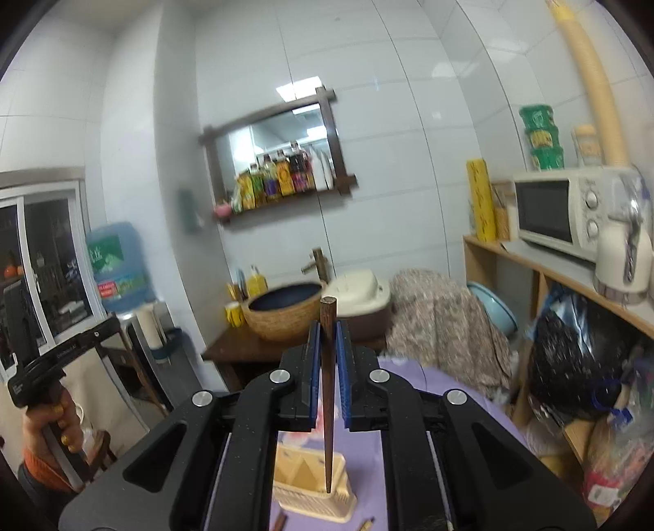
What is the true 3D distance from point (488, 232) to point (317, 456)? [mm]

About 1046 mm.

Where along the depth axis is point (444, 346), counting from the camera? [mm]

I'd say 784 mm.

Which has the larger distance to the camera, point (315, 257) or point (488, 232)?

Point (315, 257) lies farther out.

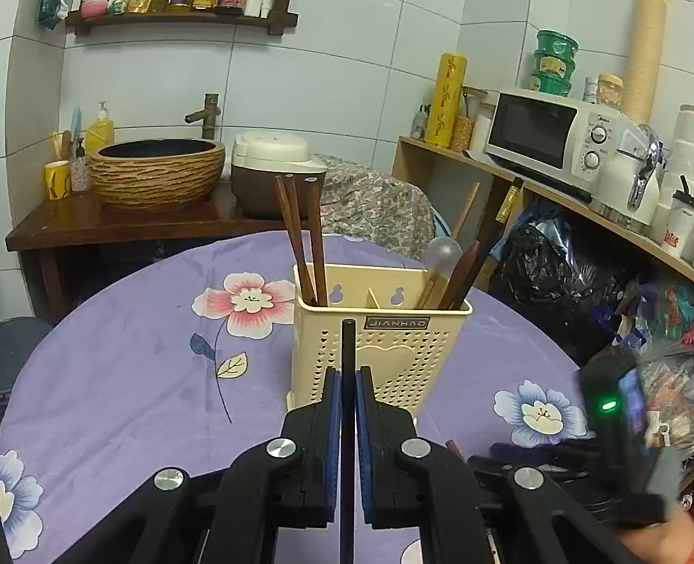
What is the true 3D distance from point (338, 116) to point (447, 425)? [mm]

About 1169 mm.

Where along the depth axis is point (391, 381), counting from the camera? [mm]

I'd say 312 mm.

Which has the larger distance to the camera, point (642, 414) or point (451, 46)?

Point (451, 46) lies farther out.

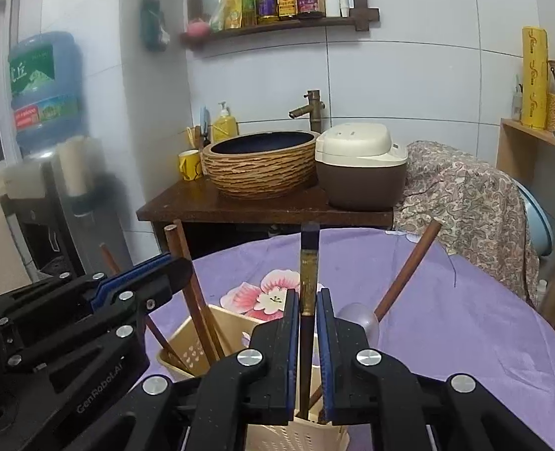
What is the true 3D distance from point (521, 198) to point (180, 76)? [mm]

About 1282 mm.

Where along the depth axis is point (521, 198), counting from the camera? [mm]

I'd say 627 mm.

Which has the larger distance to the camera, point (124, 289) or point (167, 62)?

Point (167, 62) lies farther out.

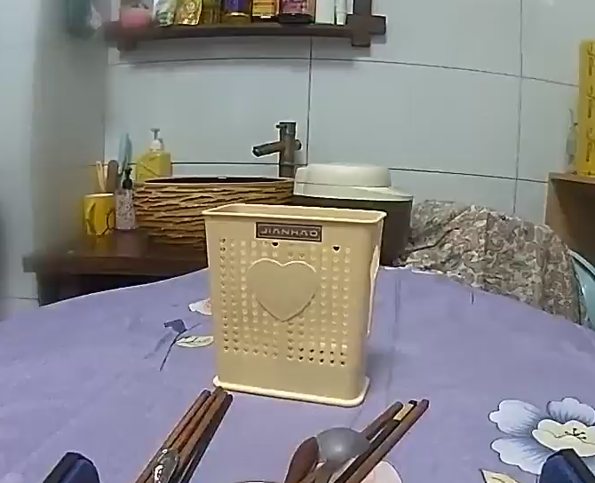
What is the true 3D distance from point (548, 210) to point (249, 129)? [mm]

About 874 mm.

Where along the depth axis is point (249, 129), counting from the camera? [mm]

I'd say 1485 mm.

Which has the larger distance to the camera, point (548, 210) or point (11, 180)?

Point (548, 210) lies farther out.

